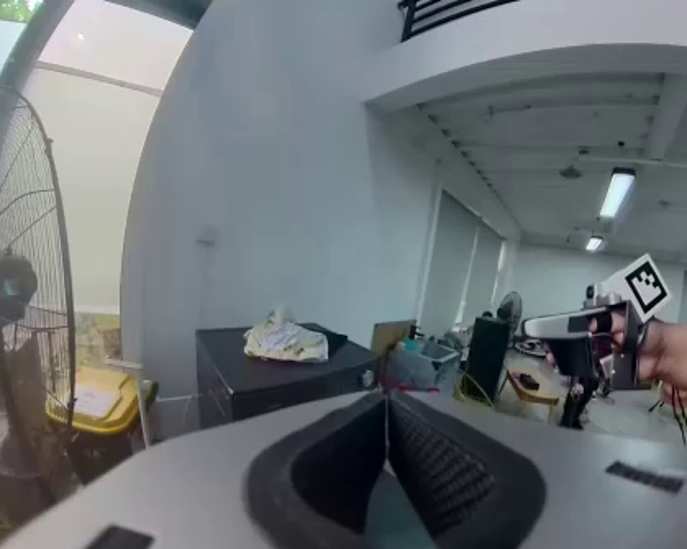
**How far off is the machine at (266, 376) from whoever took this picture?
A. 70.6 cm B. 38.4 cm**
A

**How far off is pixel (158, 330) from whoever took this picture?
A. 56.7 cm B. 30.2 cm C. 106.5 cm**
C

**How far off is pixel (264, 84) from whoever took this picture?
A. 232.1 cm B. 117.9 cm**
B

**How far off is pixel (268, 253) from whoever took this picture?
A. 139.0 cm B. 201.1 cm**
A

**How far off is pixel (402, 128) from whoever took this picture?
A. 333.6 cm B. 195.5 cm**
B

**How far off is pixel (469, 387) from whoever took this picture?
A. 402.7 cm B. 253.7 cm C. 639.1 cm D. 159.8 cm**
B

